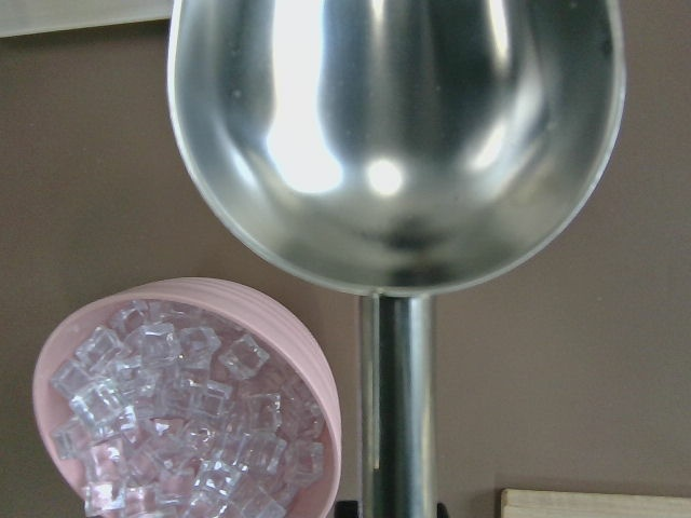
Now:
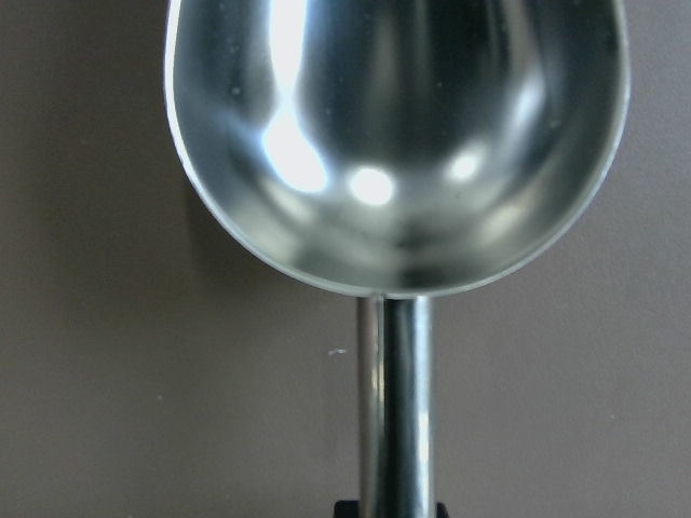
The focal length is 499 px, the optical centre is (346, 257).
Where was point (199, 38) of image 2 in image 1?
moved
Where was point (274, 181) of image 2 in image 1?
moved
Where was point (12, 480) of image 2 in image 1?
[535, 435]
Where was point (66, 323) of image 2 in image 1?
[578, 371]
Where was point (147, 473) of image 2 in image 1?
[602, 437]
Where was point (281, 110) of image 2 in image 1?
moved
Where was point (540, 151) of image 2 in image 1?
moved
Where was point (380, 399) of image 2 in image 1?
moved
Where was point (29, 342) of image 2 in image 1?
[558, 378]
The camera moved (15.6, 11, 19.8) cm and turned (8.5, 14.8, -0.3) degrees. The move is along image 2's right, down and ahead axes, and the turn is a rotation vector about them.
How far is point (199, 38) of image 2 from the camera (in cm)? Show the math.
Match in image 1: it moved, so can't triangulate
Depth ~ 11.0 cm
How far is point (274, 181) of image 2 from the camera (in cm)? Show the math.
Match in image 1: it moved, so can't triangulate
Depth ~ 12.0 cm
